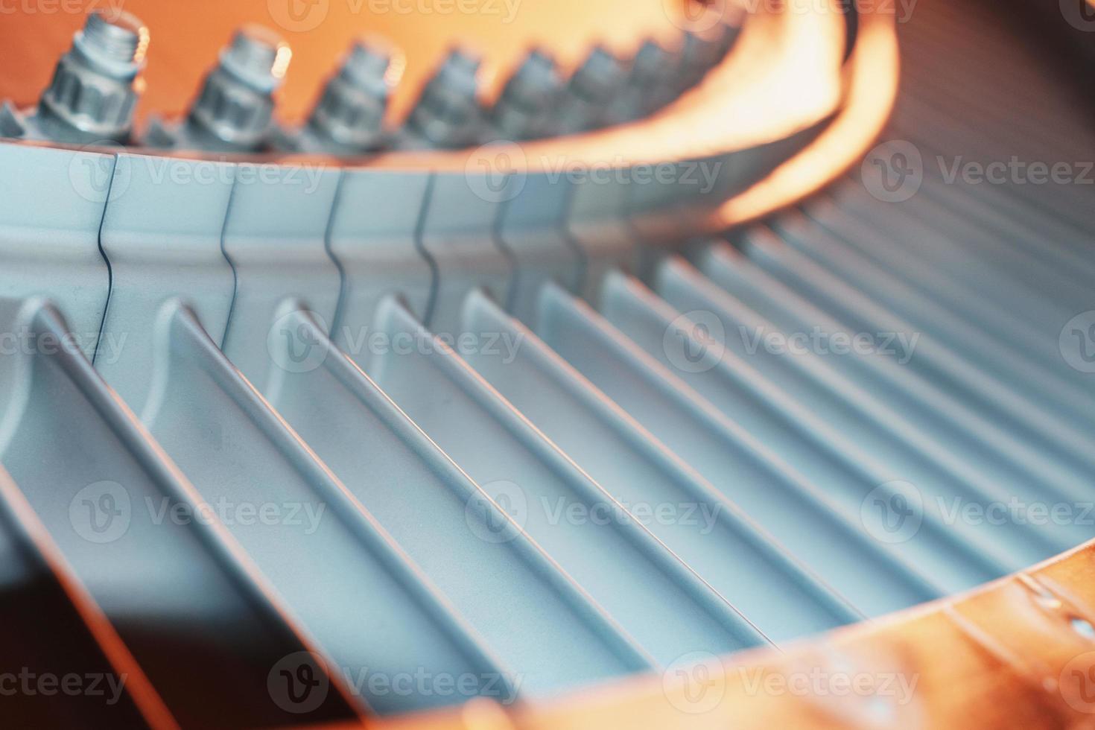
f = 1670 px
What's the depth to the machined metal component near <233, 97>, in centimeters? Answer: about 59.5 centimeters
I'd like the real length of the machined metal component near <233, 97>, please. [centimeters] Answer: about 5.0 centimeters
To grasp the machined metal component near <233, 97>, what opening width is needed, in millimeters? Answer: about 29 millimeters
